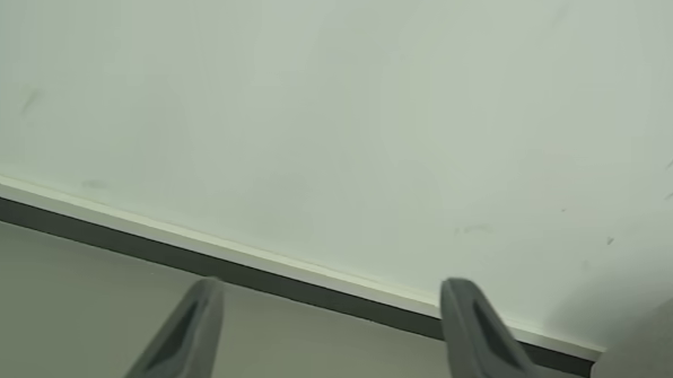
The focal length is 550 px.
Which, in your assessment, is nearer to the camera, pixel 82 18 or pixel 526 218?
pixel 82 18

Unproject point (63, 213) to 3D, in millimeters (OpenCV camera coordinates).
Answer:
(-348, 31, 697)

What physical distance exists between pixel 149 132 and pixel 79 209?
0.145 m

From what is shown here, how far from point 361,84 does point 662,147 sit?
14.54 inches

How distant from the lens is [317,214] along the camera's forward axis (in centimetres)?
70.9

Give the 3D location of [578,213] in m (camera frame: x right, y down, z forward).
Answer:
(0.314, 0.032, 0.711)

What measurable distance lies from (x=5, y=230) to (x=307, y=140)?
0.410 m

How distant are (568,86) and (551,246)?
0.716 feet

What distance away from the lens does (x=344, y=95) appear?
0.633 metres

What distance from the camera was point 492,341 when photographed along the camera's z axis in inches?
3.79

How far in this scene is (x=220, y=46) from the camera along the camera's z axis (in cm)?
60.6

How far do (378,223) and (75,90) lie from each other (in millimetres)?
389

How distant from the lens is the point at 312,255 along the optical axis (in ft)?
2.425

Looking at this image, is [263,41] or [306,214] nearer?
[263,41]

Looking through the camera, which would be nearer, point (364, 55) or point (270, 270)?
point (364, 55)

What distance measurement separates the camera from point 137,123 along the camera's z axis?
0.644 meters

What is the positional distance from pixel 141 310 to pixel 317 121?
321mm

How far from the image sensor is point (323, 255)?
739 mm

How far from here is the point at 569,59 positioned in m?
0.618

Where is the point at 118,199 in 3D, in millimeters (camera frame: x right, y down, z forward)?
(-274, 13, 693)

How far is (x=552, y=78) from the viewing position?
62.7 centimetres
